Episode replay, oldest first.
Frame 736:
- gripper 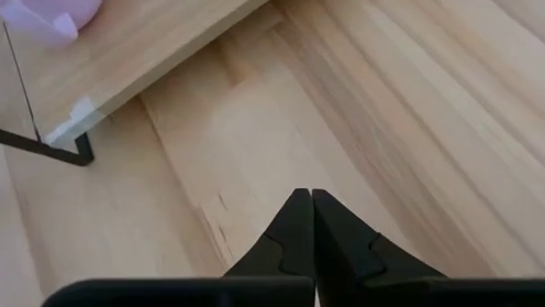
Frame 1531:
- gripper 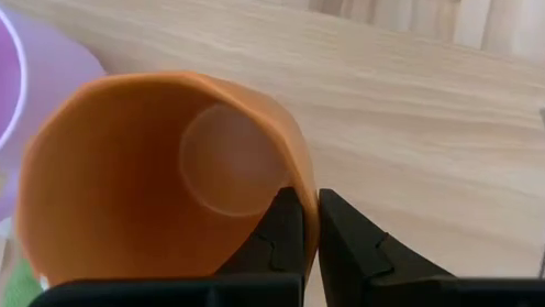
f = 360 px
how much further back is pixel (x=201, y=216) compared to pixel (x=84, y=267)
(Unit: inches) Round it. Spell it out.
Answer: two inches
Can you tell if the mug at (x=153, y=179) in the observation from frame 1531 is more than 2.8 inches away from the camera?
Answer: yes
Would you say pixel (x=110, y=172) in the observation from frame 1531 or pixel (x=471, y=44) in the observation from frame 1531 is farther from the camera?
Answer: pixel (x=471, y=44) in the observation from frame 1531
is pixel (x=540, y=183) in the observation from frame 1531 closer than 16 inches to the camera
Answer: yes
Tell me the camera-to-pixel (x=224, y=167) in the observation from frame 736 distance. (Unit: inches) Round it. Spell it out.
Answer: ten inches
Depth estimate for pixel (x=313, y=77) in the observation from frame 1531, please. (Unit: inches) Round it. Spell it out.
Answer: ten inches
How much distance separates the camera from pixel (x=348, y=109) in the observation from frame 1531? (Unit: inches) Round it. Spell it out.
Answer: nine inches
